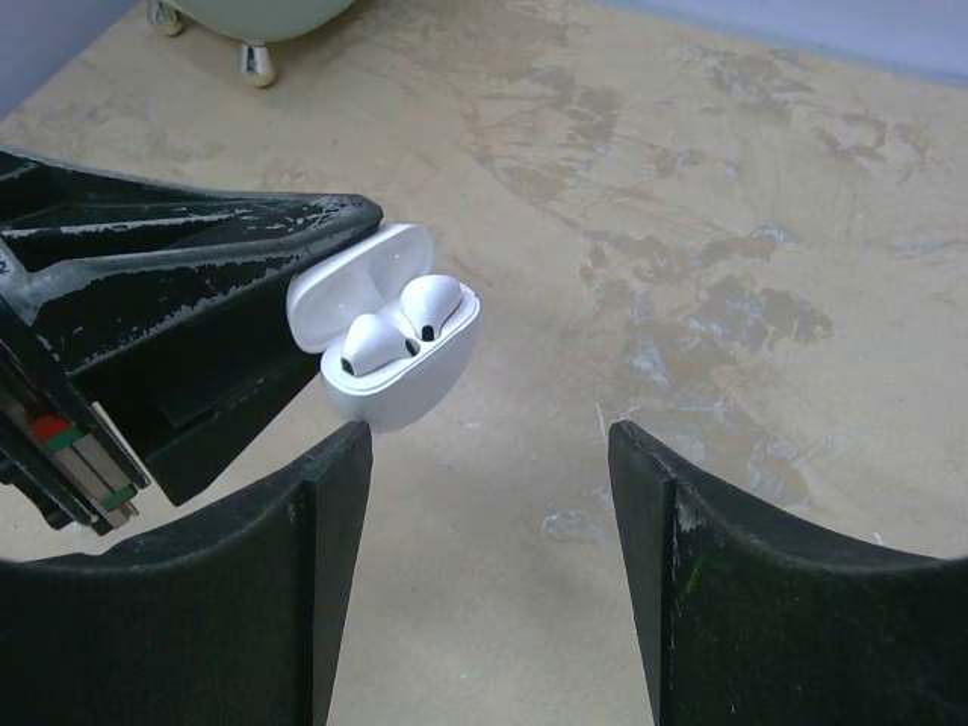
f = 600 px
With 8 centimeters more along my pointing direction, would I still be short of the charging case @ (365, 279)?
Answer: No.
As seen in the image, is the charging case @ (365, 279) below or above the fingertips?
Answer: In the image, the charging case @ (365, 279) is above the fingertips.
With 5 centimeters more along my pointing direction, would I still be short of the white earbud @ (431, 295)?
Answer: No.
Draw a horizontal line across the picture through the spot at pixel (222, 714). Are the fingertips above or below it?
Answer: In the picture, the fingertips are above the spot at pixel (222, 714).
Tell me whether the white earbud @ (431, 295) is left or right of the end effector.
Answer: I'd say left.
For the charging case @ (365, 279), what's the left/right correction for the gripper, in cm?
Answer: It comes to 3.2 centimeters to the left.
